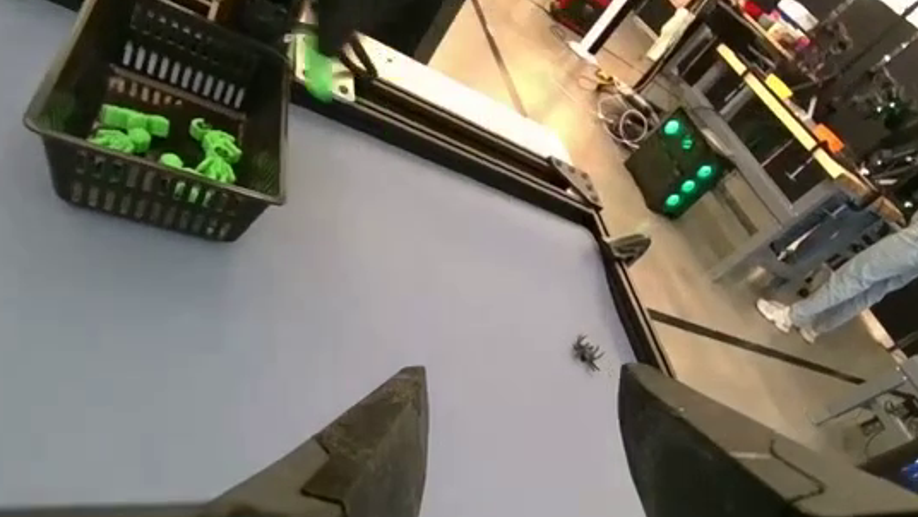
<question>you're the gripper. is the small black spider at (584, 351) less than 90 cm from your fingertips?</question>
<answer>Yes</answer>
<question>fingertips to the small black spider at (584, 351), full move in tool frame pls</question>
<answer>8.6 cm to the right, 14.5 cm down, 31.8 cm forward</answer>
